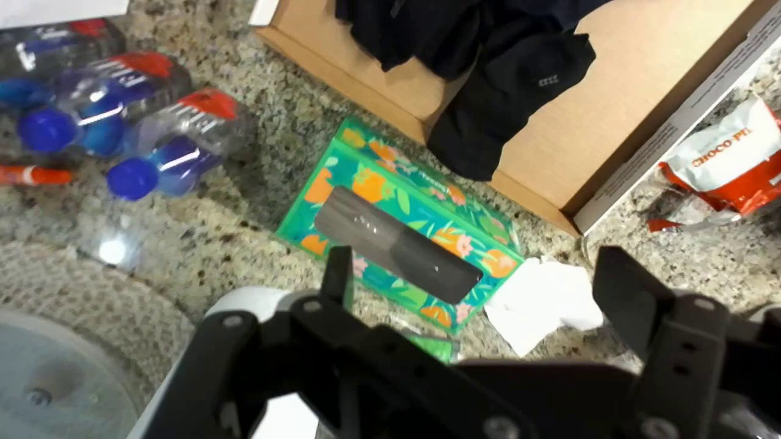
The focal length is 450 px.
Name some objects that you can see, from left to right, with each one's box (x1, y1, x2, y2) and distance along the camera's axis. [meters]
- plastic water bottle: [0, 19, 125, 113], 0.356 m
- orange marker: [0, 165, 72, 186], 0.396 m
- round woven placemat: [0, 242, 194, 404], 0.485 m
- plastic water bottle: [18, 52, 192, 157], 0.355 m
- plastic water bottle: [107, 88, 248, 201], 0.375 m
- cardboard box: [251, 0, 779, 234], 0.440 m
- green floral tissue box: [277, 118, 524, 335], 0.434 m
- black sock: [427, 33, 596, 181], 0.442 m
- white tissue: [485, 258, 603, 356], 0.572 m
- red snack wrapper: [648, 95, 781, 232], 0.446 m

